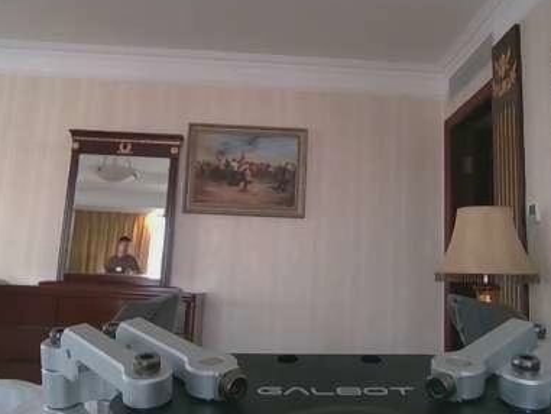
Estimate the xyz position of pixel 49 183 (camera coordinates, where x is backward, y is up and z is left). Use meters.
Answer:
(-3.727, 0.159, 1.476)

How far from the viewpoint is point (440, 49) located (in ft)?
11.74

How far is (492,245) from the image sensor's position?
2.34 m

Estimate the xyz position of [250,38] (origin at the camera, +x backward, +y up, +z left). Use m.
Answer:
(-3.569, 1.079, 0.157)

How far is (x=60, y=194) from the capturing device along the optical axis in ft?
12.20

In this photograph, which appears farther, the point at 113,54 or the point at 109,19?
the point at 113,54

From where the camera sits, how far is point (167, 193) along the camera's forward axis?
145.37 inches

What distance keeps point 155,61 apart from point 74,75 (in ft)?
1.83

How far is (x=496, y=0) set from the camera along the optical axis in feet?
9.42

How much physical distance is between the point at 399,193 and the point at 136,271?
178.4cm

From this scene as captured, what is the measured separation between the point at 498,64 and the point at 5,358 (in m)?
3.04

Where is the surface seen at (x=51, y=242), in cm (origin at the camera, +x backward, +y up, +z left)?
(-367.6, -22.5, 143.8)

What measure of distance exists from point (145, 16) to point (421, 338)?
2621 millimetres

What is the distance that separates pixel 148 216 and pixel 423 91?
79.96 inches

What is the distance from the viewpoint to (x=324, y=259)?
369.7 centimetres

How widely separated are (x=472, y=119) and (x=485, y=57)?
40.2 centimetres

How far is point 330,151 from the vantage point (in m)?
3.79

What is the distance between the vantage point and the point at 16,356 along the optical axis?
10.228 feet

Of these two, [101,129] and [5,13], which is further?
[101,129]

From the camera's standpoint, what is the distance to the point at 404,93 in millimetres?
3856
